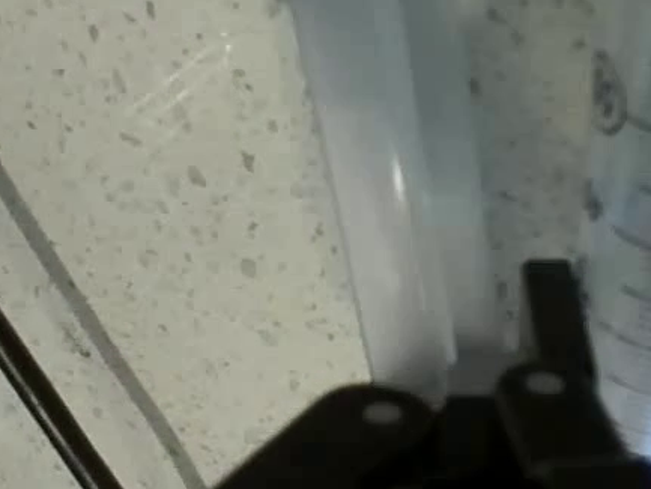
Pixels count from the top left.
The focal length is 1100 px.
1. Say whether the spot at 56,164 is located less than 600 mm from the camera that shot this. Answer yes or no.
yes
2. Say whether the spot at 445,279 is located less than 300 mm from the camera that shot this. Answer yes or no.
yes
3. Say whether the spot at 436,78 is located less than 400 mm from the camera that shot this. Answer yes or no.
yes
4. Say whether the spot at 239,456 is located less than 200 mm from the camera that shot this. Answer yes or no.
no
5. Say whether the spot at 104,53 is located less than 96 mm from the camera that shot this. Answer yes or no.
no
